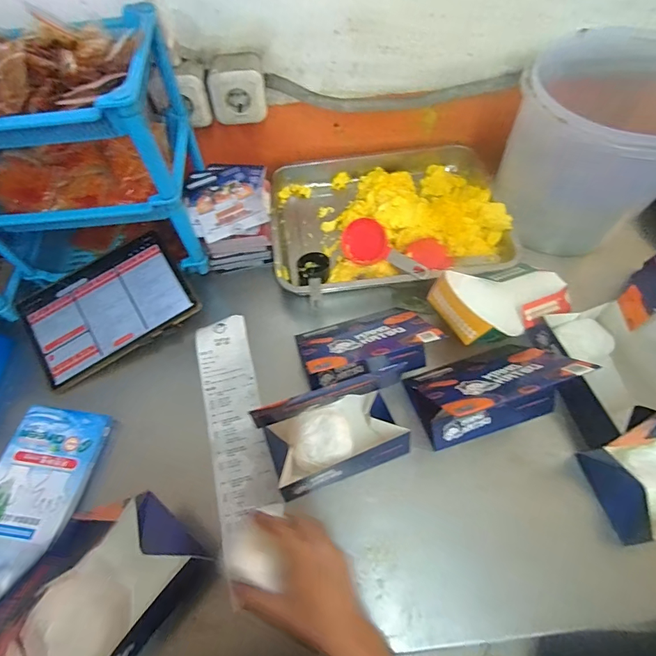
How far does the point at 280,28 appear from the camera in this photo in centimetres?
57.2

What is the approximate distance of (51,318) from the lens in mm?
609

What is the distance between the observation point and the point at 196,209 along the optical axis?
2.061 feet

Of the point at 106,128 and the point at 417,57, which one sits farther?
the point at 417,57

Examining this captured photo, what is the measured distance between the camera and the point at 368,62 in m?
0.62

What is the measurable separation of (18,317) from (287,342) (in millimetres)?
437

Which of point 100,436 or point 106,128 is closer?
point 106,128

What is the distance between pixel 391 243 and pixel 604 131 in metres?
0.31

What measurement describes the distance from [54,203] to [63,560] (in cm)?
47.2

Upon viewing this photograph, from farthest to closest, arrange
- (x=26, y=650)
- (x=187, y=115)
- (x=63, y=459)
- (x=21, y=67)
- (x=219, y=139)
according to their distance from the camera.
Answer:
1. (x=219, y=139)
2. (x=187, y=115)
3. (x=63, y=459)
4. (x=21, y=67)
5. (x=26, y=650)

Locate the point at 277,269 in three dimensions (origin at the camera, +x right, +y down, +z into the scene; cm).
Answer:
(-8.3, -9.5, 63.1)

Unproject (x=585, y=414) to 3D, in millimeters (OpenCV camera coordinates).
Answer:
(330, 110, 536)

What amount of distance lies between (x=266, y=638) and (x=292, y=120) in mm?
764

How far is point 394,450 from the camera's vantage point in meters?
0.51

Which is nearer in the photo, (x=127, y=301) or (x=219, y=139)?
(x=127, y=301)

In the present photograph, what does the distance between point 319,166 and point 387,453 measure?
54.4 centimetres

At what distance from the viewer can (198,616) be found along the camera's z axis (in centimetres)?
45.9

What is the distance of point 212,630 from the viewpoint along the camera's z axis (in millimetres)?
453

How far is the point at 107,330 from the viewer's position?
1.973 ft

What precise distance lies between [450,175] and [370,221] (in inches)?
9.00

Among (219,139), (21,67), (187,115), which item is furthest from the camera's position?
(219,139)

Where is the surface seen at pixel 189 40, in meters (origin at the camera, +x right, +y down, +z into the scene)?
(-0.203, -0.418, 0.564)

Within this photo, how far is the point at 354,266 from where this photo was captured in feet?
2.19
